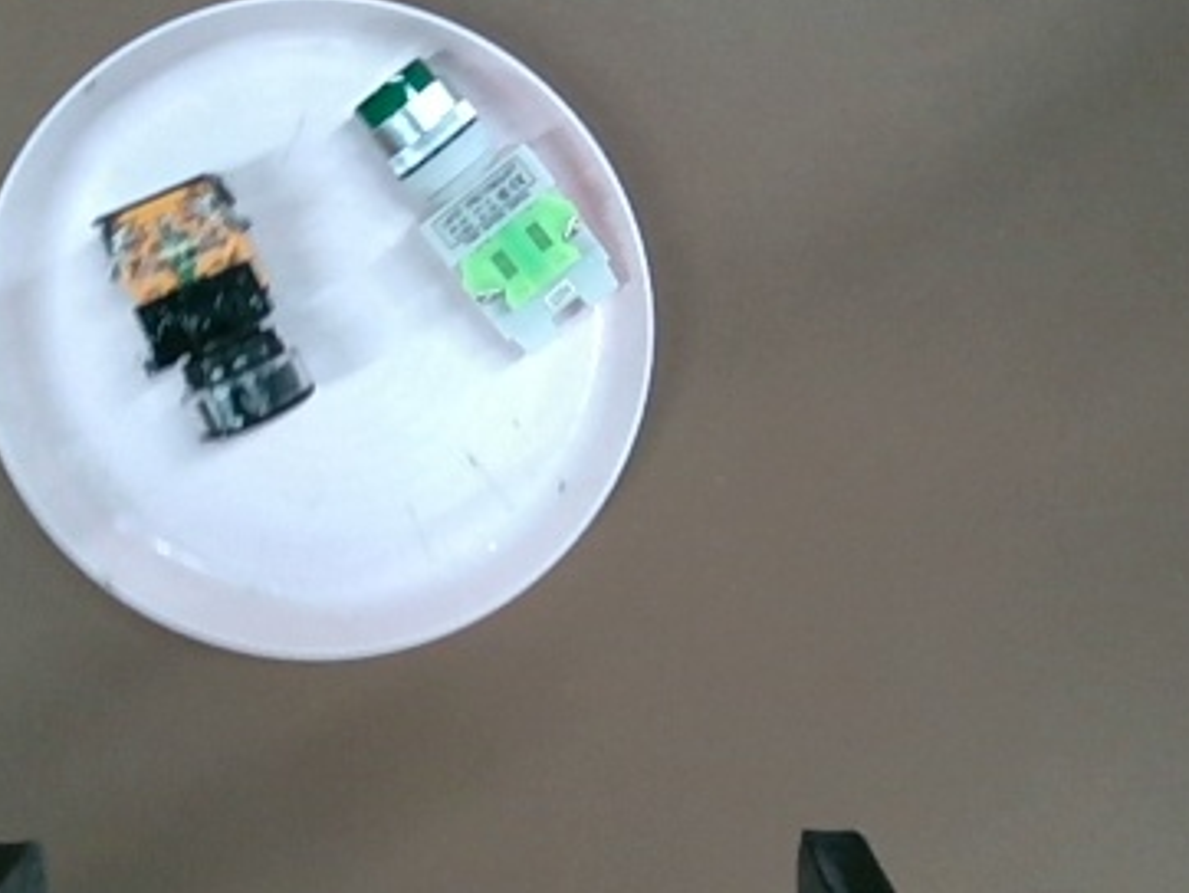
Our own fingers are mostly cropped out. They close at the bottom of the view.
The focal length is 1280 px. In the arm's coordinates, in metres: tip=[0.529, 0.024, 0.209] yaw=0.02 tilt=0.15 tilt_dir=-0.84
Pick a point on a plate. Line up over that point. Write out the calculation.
Plate: at (408, 500)
Spot straight below the gripper: (402, 451)
Gap right in the picture ≈ 0.001 m
Gap up in the picture ≈ -0.015 m
Picture right, in the arm's axes = (cos(yaw), sin(yaw)) = (cos(0.02), sin(0.02)) = (1.000, 0.020)
Picture up, in the arm's axes = (-sin(yaw), cos(yaw)) = (-0.020, 1.000)
Move = gap right · picture right + gap up · picture up = 0.001 · (1.000, 0.020) + (-0.015) · (-0.020, 1.000) = (0.001, -0.015) m
Goal = tip + move = (0.529, 0.024) + (0.001, -0.015) = (0.530, 0.009) m
Length of the move = √(0.001² + (-0.015)²) = 0.015 m
Lined up before the move (within 0.02 m)? 0.015 < 0.02, so yes
